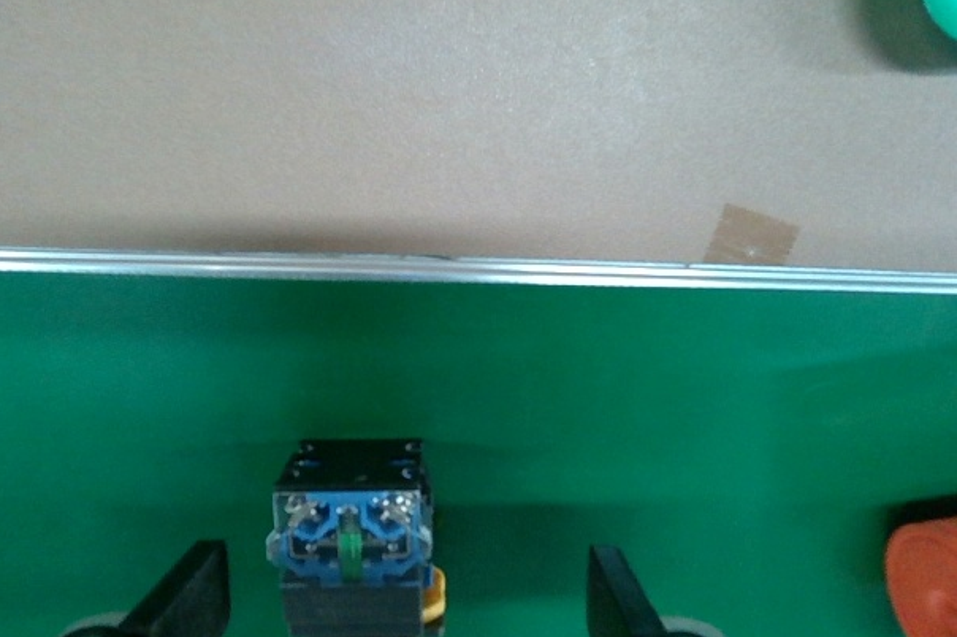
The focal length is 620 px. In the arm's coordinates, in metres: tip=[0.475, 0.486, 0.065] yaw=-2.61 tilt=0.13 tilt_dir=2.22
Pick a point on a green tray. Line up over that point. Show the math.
Green tray: pixel (737, 438)
Going straight down, the gripper lands at: (413, 561)
Offset right in the image ≈ 0.085 m
Offset up in the image ≈ 0.032 m
Image right, in the arm's axes = (cos(yaw), sin(yaw)) = (cos(-2.61), sin(-2.61)) = (-0.862, -0.507)
Image up, in the arm's axes = (-sin(yaw), cos(yaw)) = (0.507, -0.862)
Move = offset right × image right + offset up × image up = 0.085 × (-0.862, -0.507) + 0.032 × (0.507, -0.862) = (-0.057, -0.071) m
Target = tip + move = (0.475, 0.486) + (-0.057, -0.071) = (0.418, 0.415) m
Length of the move = √((-0.057)² + (-0.071)²) = 0.091 m
Lined up to begin with (within 0.02 m)? 0.091 ≥ 0.02, so no
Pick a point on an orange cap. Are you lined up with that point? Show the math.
Orange cap: pixel (919, 549)
Going straight down, the gripper lands at: (413, 561)
Offset right in the image ≈ 0.135 m
Offset up in the image ≈ 0.002 m
Image right, in the arm's axes = (cos(yaw), sin(yaw)) = (cos(-2.61), sin(-2.61)) = (-0.862, -0.507)
Image up, in the arm's axes = (-sin(yaw), cos(yaw)) = (0.507, -0.862)
Move = offset right × image right + offset up × image up = 0.135 × (-0.862, -0.507) + 0.002 × (0.507, -0.862) = (-0.115, -0.070) m
Target = tip + move = (0.475, 0.486) + (-0.115, -0.070) = (0.360, 0.416) m
Length of the move = √((-0.115)² + (-0.070)²) = 0.135 m
Lined up (within 0.02 m)? 0.135 ≥ 0.02, so no
